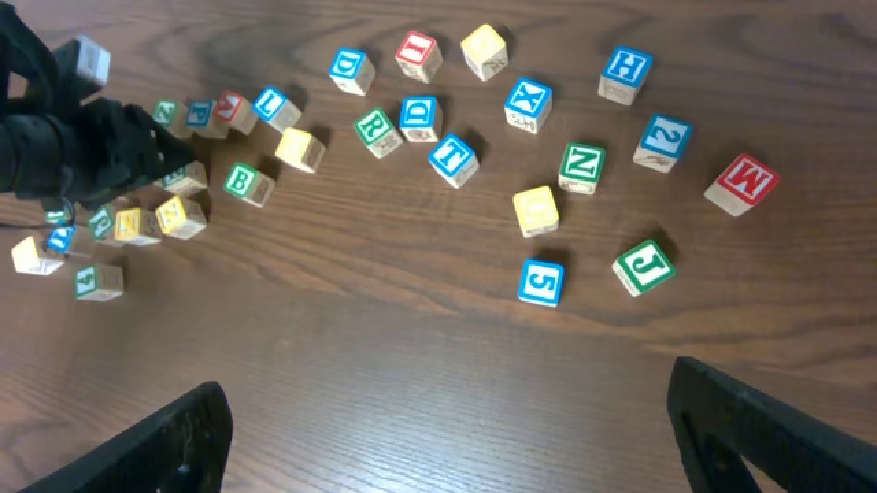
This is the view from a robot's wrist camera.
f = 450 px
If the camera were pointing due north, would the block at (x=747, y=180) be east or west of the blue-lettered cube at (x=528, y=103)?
east
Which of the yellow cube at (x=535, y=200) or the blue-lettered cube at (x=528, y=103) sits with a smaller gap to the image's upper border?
the blue-lettered cube
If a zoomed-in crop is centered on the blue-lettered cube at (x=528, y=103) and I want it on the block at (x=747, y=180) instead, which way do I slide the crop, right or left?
right
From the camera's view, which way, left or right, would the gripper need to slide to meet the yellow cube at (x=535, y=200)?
right
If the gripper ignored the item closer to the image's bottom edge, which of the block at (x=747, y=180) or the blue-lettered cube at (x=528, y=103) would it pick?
the blue-lettered cube
